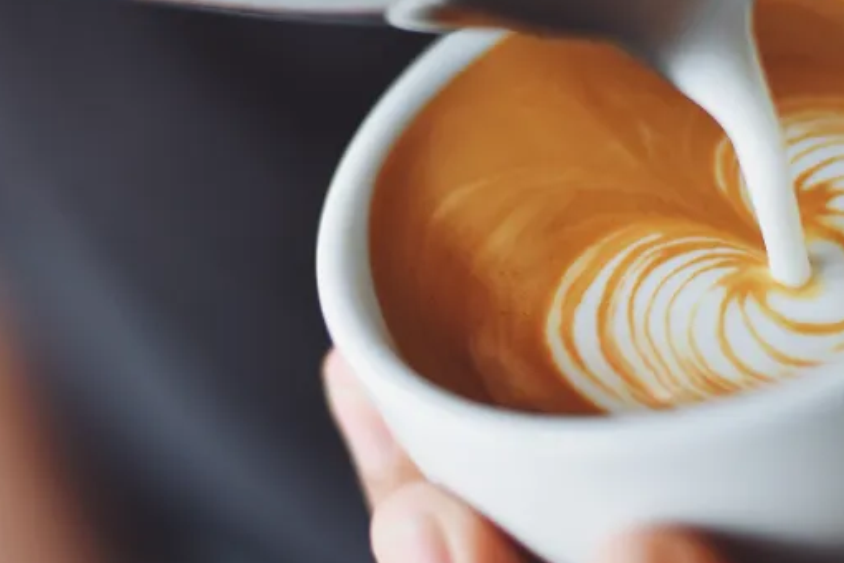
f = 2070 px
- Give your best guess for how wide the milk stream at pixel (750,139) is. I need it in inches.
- 0.3 inches
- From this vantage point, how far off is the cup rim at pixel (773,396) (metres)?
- 0.239 metres
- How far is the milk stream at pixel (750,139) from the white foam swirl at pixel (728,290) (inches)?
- 1.2 inches
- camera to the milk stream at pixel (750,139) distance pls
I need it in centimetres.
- 28.6 centimetres
